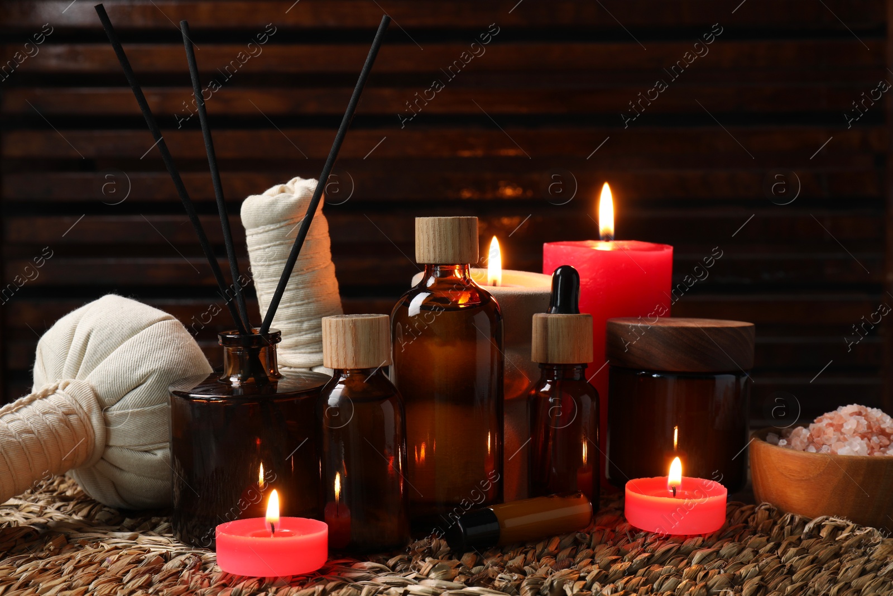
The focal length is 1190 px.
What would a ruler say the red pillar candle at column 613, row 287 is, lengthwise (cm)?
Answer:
The longest visible dimension of the red pillar candle at column 613, row 287 is 14.0 centimetres.
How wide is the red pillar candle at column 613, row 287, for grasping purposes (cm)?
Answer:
The true width of the red pillar candle at column 613, row 287 is 6.1 centimetres.
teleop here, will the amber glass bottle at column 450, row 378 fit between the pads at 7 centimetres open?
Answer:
Yep
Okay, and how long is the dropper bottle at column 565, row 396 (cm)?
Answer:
The longest measurement of the dropper bottle at column 565, row 396 is around 9.8 centimetres.
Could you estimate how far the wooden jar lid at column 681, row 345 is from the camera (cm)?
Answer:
The distance between the camera and the wooden jar lid at column 681, row 345 comes out to 53.2 centimetres.
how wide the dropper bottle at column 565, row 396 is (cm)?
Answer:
For the dropper bottle at column 565, row 396, the width is 3.0 centimetres.
